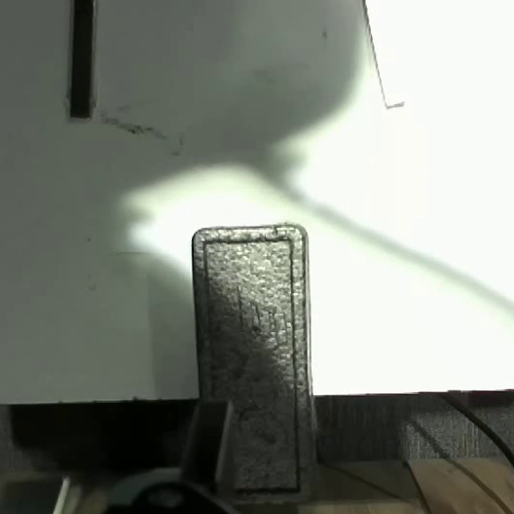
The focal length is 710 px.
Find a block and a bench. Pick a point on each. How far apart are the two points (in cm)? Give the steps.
Block: at (253, 330), depth ~ 32.7 cm
Bench: at (60, 322), depth ~ 34.5 cm
Offset in the image plane ~ 9.4 cm
Depth offset = 34.5 - 32.7 = 1.8 cm
Total distance = sqrt(offset in the image plane**2 + depth offset**2) = sqrt(9.4**2 + 1.8**2) = 9.6 cm
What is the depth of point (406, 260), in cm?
33.3
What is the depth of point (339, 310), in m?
0.337
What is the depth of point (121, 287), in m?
0.342
